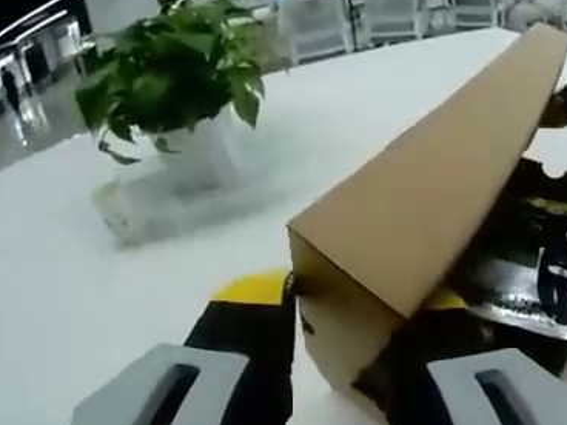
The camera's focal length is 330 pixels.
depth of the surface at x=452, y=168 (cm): 9.4
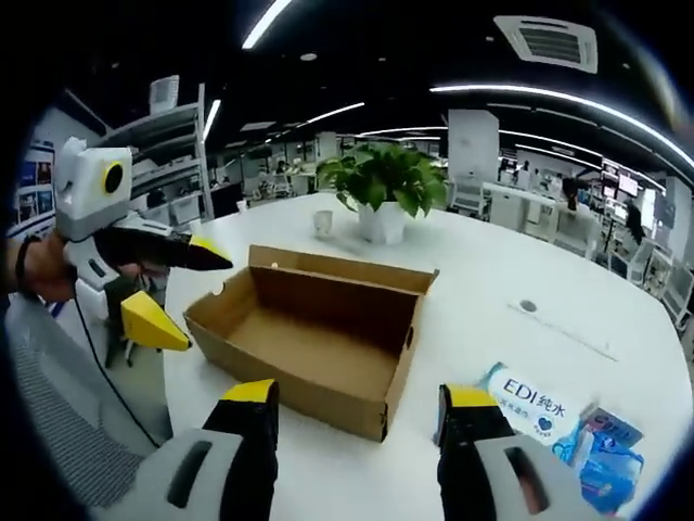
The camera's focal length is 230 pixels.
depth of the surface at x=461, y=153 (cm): 435.9
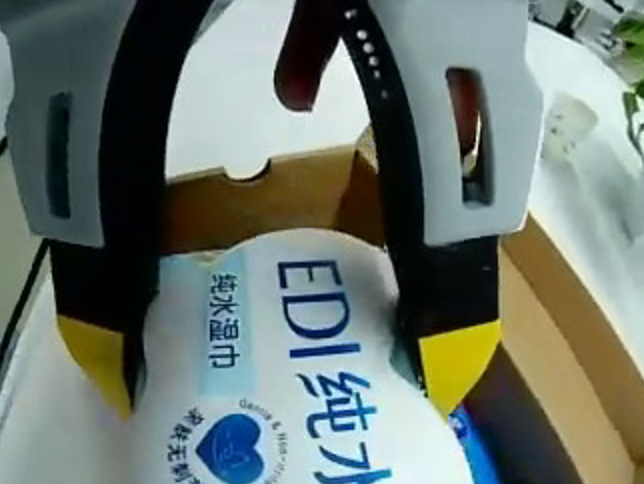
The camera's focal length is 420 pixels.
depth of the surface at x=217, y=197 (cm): 25.7
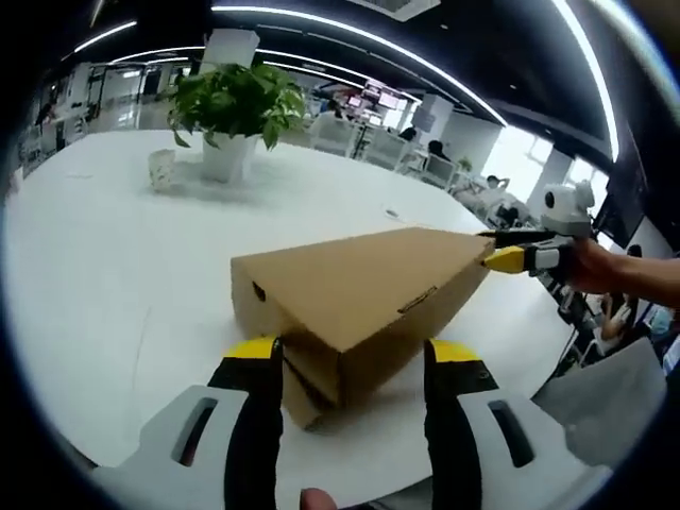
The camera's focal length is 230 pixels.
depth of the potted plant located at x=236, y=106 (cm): 35.8
